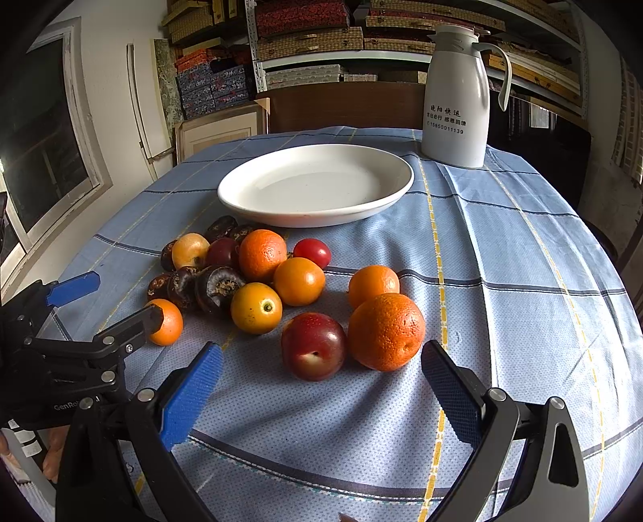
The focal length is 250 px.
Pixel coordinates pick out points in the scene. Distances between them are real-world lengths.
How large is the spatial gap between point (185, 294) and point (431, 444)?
205 millimetres

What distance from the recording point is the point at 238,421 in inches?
4.93

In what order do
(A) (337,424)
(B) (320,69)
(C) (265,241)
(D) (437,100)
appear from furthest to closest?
(B) (320,69) → (D) (437,100) → (C) (265,241) → (A) (337,424)

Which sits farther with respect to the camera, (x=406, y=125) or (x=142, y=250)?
(x=406, y=125)

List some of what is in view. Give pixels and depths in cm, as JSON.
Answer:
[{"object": "big orange", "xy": [386, 331], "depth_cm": 12.5}, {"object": "red plum", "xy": [314, 346], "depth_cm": 12.9}]

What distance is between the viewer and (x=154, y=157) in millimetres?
1128

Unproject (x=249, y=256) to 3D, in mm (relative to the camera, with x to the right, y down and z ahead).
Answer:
(-57, -13, 186)

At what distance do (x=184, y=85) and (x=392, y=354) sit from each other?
72.21 inches

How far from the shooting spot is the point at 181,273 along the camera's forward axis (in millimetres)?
186

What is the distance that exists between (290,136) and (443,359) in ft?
2.211

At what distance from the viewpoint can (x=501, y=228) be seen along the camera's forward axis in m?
0.245

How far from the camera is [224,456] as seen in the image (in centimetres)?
10.7

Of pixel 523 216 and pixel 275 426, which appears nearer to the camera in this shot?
pixel 275 426

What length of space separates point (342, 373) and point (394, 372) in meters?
0.033

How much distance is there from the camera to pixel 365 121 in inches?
41.56

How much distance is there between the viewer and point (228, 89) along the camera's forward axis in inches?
42.99

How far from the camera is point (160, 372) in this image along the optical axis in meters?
0.150

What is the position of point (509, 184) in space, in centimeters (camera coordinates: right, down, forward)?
(34.2, -16.4, 33.7)
